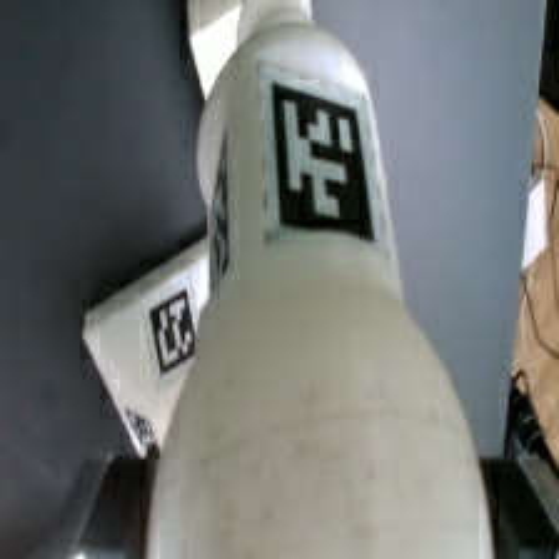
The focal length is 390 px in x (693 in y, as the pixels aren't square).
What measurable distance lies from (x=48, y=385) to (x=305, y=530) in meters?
0.212

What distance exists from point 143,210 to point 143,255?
0.015m

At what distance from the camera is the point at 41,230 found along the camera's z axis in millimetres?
187

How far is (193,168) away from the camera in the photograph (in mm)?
193

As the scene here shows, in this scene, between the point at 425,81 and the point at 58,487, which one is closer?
the point at 425,81

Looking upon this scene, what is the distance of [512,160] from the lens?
0.237 meters

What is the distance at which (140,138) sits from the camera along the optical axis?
18.3 cm

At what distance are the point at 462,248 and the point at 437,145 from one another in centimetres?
5.2

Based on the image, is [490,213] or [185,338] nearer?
[185,338]

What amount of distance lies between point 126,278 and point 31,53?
0.234 ft

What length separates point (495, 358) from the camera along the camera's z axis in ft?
0.973

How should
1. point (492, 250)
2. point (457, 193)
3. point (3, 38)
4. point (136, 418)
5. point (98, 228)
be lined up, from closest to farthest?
point (3, 38)
point (98, 228)
point (136, 418)
point (457, 193)
point (492, 250)

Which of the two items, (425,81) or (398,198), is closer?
(425,81)

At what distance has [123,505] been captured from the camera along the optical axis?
7.4 centimetres

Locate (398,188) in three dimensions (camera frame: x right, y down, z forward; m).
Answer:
(0.065, -0.028, 0.225)

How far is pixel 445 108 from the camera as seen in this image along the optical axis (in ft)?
0.704

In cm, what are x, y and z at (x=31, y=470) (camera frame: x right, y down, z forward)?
(-14.9, 6.5, 23.3)

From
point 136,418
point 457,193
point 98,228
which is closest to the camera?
point 98,228

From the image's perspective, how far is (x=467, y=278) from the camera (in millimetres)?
262

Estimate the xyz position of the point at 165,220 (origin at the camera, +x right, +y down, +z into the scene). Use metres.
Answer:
(-0.059, -0.015, 0.200)

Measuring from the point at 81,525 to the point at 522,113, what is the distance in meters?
0.246

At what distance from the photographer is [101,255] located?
7.80 inches
